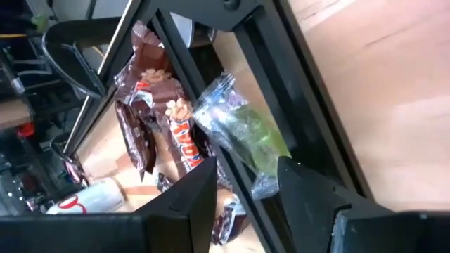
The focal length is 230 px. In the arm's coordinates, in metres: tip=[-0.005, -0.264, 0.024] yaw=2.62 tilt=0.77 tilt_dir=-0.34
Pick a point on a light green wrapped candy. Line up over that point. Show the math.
Light green wrapped candy: at (242, 133)
Spot straight below the gripper: (272, 150)
Offset right in the picture ≈ -0.017 m
Offset up in the picture ≈ 0.005 m
Picture right, in the arm's axes = (cos(yaw), sin(yaw)) = (cos(2.62), sin(2.62)) = (-0.867, 0.498)
Picture up, in the arm's axes = (-sin(yaw), cos(yaw)) = (-0.498, -0.867)
Move = offset right · picture right + offset up · picture up = -0.017 · (-0.867, 0.498) + 0.005 · (-0.498, -0.867) = (0.012, -0.013) m
New position = tip + move = (-0.005, -0.264) + (0.012, -0.013) = (0.007, -0.277) m
Distance to move = √(0.012² + (-0.013)²) = 0.018 m
Already lined up (within 0.02 m)? 0.018 < 0.02, so yes
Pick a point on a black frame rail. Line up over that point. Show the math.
Black frame rail: at (184, 62)
Spot straight below the gripper: (272, 150)
Offset right in the picture ≈ -0.060 m
Offset up in the picture ≈ 0.038 m
Picture right, in the arm's axes = (cos(yaw), sin(yaw)) = (cos(2.62), sin(2.62)) = (-0.867, 0.498)
Picture up, in the arm's axes = (-sin(yaw), cos(yaw)) = (-0.498, -0.867)
Move = offset right · picture right + offset up · picture up = -0.060 · (-0.867, 0.498) + 0.038 · (-0.498, -0.867) = (0.033, -0.063) m
New position = tip + move = (-0.005, -0.264) + (0.033, -0.063) = (0.028, -0.327) m
Distance to move = √(0.033² + (-0.063)²) = 0.071 m
Already lined up (within 0.02 m)? 0.071 ≥ 0.02, so no
